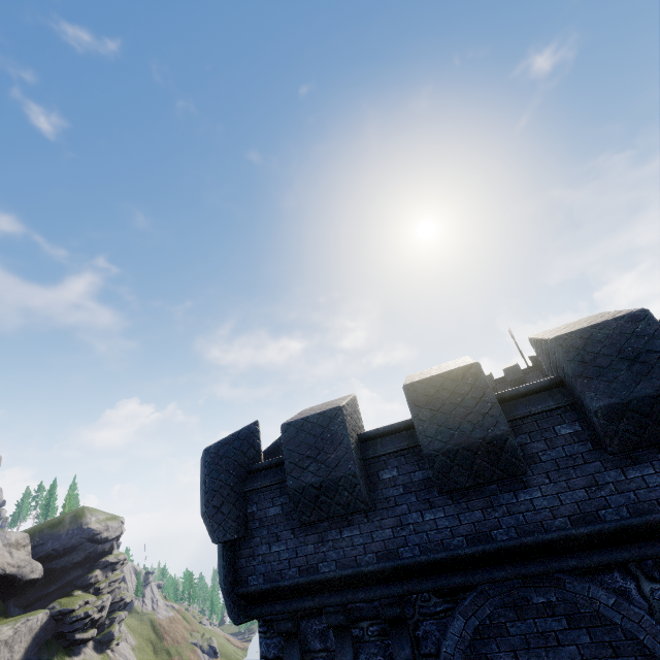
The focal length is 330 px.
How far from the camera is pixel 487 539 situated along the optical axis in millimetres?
5059

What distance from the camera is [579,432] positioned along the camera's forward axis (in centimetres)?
511

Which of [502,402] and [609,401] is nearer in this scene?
[609,401]

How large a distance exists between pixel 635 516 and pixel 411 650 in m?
3.87

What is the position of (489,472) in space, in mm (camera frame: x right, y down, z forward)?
(2461, 2206, 5098)

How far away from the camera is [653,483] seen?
4582mm

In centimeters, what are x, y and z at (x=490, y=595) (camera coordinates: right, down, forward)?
(248, 411, 511)

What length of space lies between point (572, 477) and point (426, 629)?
3.36m

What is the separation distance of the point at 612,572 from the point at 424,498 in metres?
2.68

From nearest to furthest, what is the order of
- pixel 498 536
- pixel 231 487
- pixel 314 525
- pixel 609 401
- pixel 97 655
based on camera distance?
pixel 609 401
pixel 498 536
pixel 314 525
pixel 231 487
pixel 97 655

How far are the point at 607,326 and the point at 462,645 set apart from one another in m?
5.34

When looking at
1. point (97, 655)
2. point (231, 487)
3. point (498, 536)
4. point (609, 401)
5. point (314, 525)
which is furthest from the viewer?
point (97, 655)

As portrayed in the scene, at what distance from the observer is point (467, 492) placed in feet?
17.7

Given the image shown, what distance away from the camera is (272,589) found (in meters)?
5.95

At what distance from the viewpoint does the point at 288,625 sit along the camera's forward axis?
5.79 meters

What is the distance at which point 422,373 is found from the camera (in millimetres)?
6535

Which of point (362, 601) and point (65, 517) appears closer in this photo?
point (362, 601)

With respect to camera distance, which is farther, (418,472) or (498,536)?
(418,472)

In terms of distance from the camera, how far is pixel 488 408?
207 inches

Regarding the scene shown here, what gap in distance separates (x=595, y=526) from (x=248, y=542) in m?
5.82

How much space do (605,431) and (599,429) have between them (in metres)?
0.07

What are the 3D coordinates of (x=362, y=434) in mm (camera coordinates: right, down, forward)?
(632, 2037, 6422)

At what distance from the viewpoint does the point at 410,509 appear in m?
5.61
